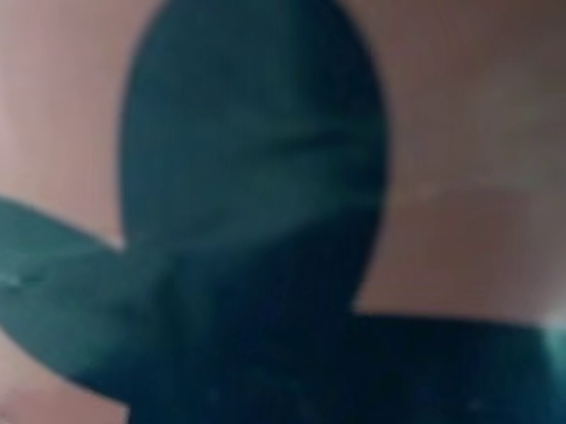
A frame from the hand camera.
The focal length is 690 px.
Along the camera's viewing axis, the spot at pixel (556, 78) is 4.4 centimeters out.
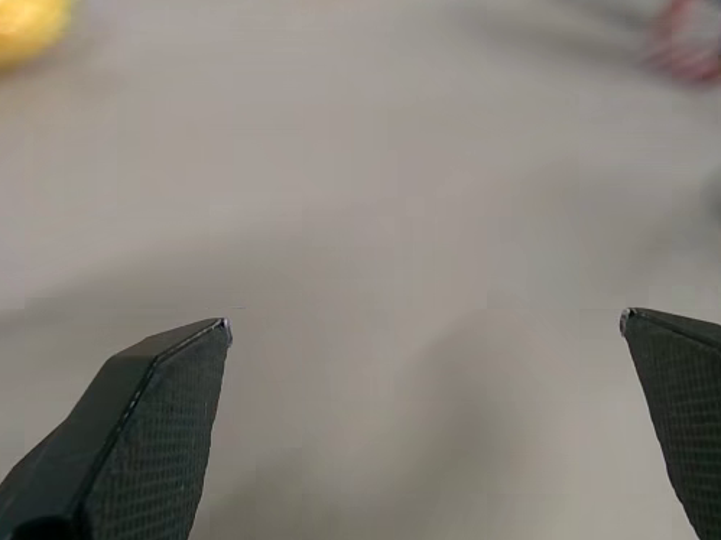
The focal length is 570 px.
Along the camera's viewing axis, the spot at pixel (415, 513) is 11.8 centimeters out.
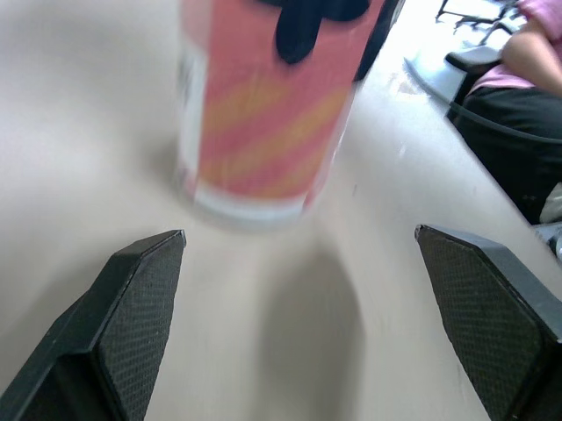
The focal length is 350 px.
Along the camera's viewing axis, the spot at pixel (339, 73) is 8.7 centimeters out.
